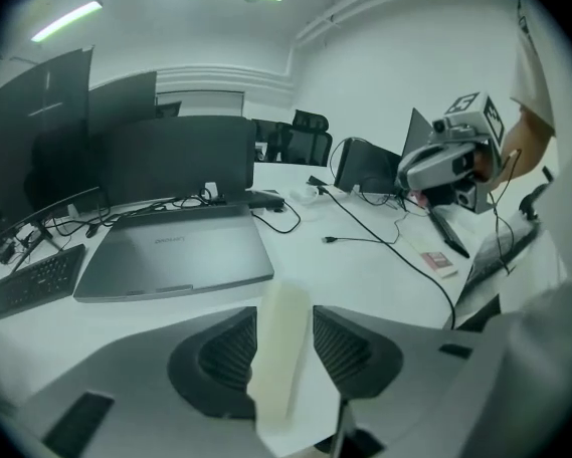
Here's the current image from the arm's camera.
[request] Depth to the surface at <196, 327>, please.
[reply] Close to 67 mm.
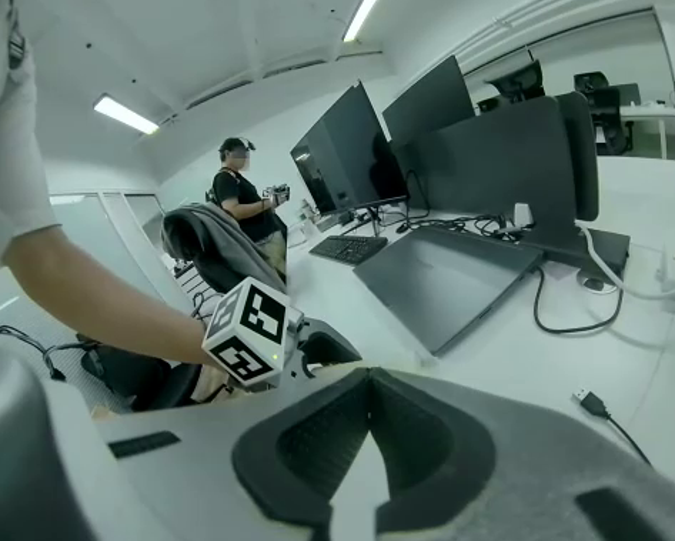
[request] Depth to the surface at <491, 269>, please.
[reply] Close to 297 mm.
